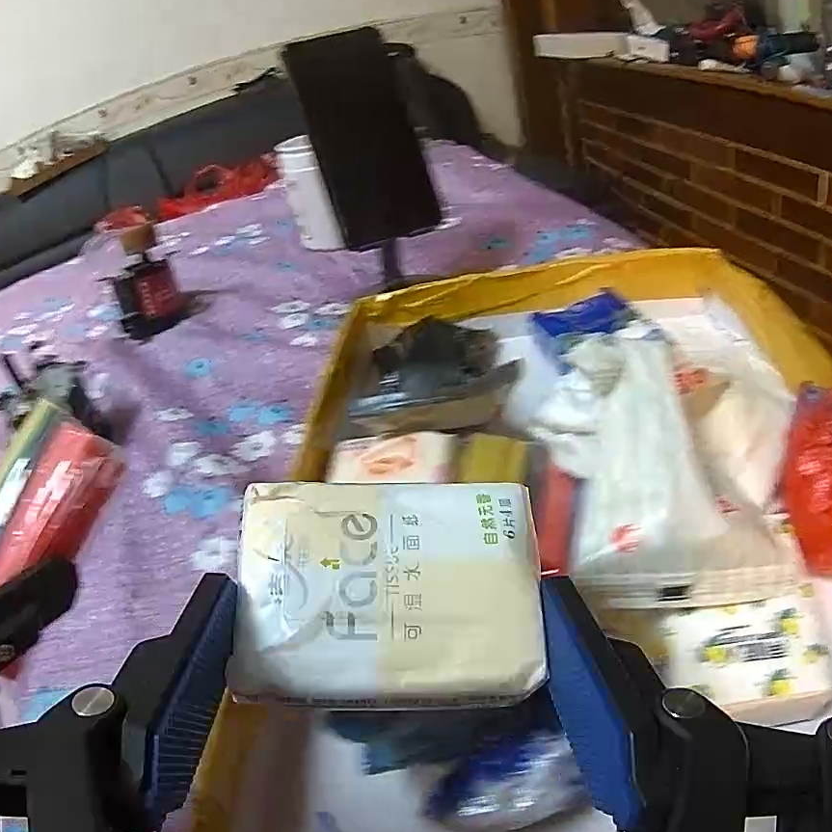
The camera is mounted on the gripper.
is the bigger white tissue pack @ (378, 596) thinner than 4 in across yes
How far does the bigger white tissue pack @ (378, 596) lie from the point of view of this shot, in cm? 11.1 cm
